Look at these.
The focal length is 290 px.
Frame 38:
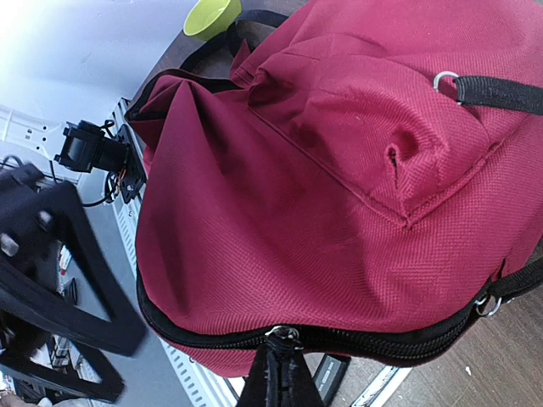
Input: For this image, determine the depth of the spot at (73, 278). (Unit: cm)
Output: 59.7 cm
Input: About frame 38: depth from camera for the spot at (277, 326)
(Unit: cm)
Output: 9.0 cm
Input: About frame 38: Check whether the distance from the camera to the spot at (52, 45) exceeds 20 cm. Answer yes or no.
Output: Yes
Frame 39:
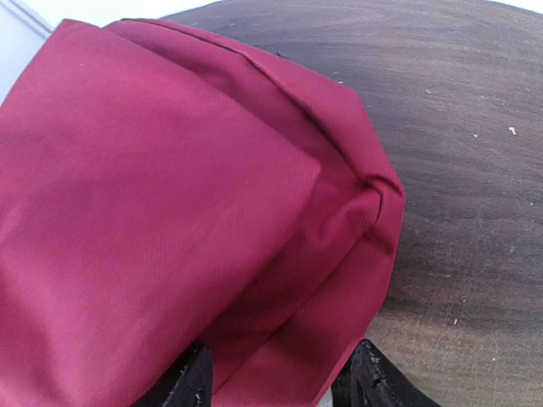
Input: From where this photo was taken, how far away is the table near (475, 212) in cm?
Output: 14.9 cm
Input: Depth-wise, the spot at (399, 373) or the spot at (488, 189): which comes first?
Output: The spot at (399, 373)
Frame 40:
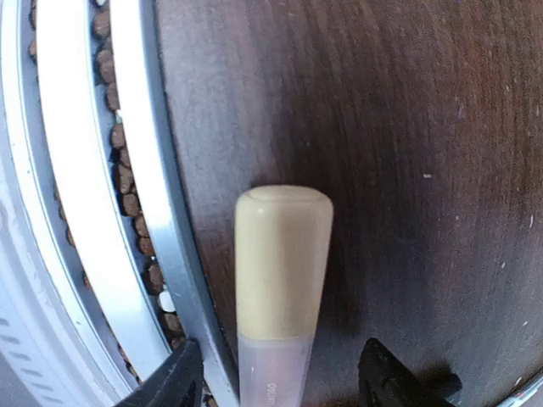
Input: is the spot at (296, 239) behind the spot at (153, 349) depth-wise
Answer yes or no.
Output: No
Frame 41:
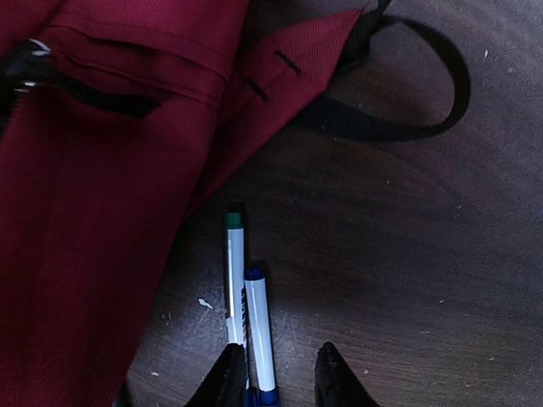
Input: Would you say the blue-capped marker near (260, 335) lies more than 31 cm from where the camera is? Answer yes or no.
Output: No
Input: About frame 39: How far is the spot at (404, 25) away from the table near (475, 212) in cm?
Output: 17.4 cm
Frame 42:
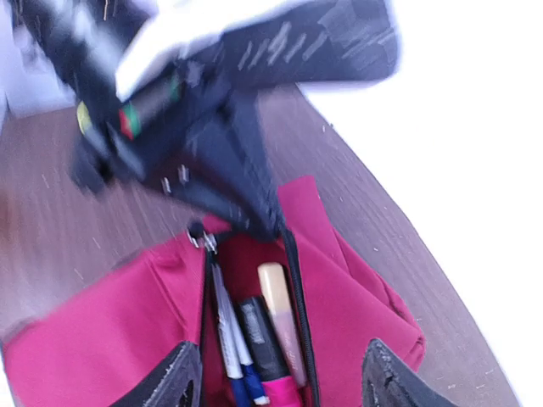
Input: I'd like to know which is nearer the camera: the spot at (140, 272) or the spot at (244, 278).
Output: The spot at (140, 272)
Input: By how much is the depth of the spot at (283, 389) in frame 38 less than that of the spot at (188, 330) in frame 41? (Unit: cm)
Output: 8.0 cm
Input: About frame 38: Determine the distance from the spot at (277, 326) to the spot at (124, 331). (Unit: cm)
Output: 5.8 cm
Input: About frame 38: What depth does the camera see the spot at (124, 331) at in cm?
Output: 9.0 cm
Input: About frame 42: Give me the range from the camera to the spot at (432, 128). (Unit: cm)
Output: 49.0 cm
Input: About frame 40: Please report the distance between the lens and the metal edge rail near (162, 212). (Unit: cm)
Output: 7.9 cm
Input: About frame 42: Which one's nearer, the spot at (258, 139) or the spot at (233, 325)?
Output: The spot at (258, 139)
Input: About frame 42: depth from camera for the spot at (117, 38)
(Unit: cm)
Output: 9.2 cm
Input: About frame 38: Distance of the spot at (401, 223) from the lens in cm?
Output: 11.0 cm
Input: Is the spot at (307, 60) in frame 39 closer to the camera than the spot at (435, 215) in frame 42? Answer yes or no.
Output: Yes
